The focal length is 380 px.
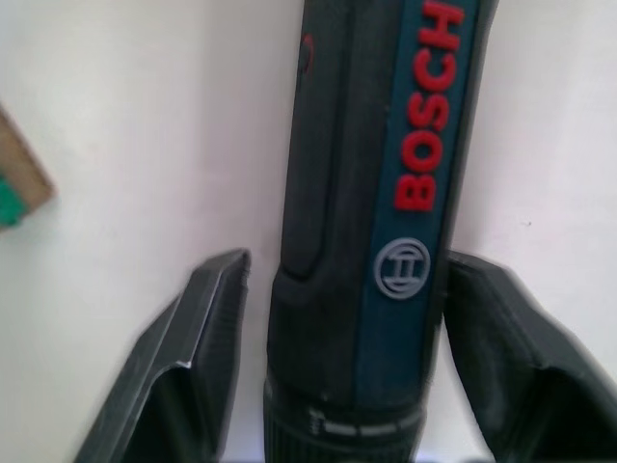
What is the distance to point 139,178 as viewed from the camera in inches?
3.81

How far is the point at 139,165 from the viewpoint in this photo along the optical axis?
0.096 m

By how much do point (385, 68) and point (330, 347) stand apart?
0.174 ft

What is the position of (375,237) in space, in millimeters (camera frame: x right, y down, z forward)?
(12, 2, 68)

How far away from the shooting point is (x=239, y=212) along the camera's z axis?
3.86 inches

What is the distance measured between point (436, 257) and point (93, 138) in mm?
88

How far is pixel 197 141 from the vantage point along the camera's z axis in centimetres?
9.4

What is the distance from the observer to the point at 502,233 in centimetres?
10.3

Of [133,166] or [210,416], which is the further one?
[133,166]

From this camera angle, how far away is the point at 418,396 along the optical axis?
0.080 meters

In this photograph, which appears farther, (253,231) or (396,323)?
(253,231)

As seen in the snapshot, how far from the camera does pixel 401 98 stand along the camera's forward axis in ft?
0.211

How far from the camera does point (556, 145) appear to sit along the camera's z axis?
3.77 inches

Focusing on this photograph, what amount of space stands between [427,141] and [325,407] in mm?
56

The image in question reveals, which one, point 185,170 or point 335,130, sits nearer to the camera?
point 335,130

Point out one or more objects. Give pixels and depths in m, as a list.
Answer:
- screwdriver (385, 145): 0.066 m

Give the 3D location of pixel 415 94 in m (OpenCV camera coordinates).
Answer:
(0.019, -0.023, 0.064)
